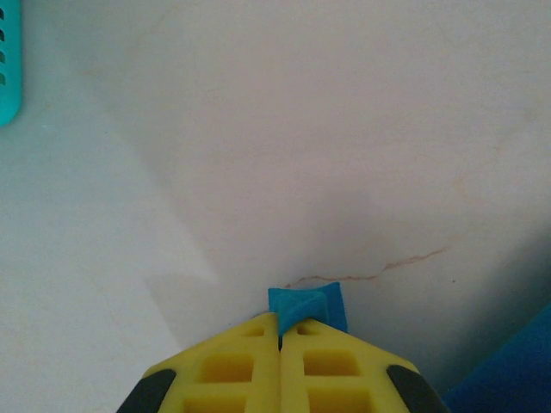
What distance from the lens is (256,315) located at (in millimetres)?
154

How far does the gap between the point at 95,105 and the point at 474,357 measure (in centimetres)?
20.9

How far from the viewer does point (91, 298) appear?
168mm

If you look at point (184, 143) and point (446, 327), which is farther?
point (184, 143)

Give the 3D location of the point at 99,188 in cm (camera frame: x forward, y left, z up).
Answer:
(16.8, 8.8, 0.9)

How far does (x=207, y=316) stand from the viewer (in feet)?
0.52

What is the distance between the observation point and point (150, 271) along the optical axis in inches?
6.41

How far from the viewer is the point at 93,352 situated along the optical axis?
0.548ft

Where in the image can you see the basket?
[9, 60]

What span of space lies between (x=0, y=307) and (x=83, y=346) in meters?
0.05

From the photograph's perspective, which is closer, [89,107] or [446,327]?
[446,327]

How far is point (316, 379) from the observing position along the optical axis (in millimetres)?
61

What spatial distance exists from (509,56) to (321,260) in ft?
0.38

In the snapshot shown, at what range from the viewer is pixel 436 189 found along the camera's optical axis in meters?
0.14

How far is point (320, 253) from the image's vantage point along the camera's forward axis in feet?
0.49

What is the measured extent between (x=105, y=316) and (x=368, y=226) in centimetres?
13.4

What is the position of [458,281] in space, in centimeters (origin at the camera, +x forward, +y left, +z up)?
(14.0, -7.6, -3.1)
